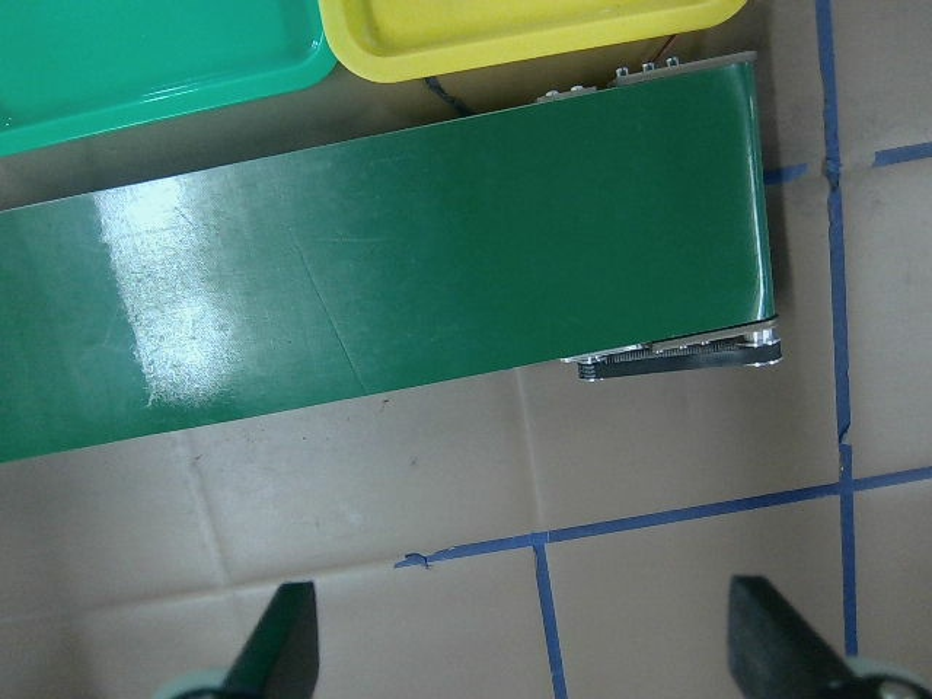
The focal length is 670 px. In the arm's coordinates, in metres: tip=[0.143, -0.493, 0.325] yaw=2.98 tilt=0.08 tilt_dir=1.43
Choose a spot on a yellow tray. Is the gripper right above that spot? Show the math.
Yellow tray: at (386, 40)
Going straight down, the gripper lands at: (489, 371)
Error right in the image: about -0.062 m
Error up in the image: about 0.207 m
Image right, in the arm's axes = (cos(yaw), sin(yaw)) = (cos(2.98), sin(2.98)) = (-0.987, 0.161)
Image up, in the arm's axes = (-sin(yaw), cos(yaw)) = (-0.161, -0.987)
Move = error right * image right + error up * image up = -0.062 * (-0.987, 0.161) + 0.207 * (-0.161, -0.987) = (0.028, -0.214) m
Goal = tip + move = (0.143, -0.493) + (0.028, -0.214) = (0.171, -0.707) m
Distance to move = sqrt(0.028^2 + (-0.214)^2) = 0.216 m
Lined up (within 0.02 m)? 0.216 >= 0.02, so no
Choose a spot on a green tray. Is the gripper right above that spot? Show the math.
Green tray: at (89, 66)
Going straight down, the gripper lands at: (489, 371)
Error right in the image: about -0.254 m
Error up in the image: about 0.194 m
Image right, in the arm's axes = (cos(yaw), sin(yaw)) = (cos(2.98), sin(2.98)) = (-0.987, 0.161)
Image up, in the arm's axes = (-sin(yaw), cos(yaw)) = (-0.161, -0.987)
Move = error right * image right + error up * image up = -0.254 * (-0.987, 0.161) + 0.194 * (-0.161, -0.987) = (0.219, -0.232) m
Goal = tip + move = (0.143, -0.493) + (0.219, -0.232) = (0.362, -0.725) m
Distance to move = sqrt(0.219^2 + (-0.232)^2) = 0.319 m
Lined up (within 0.02 m)? 0.319 >= 0.02, so no
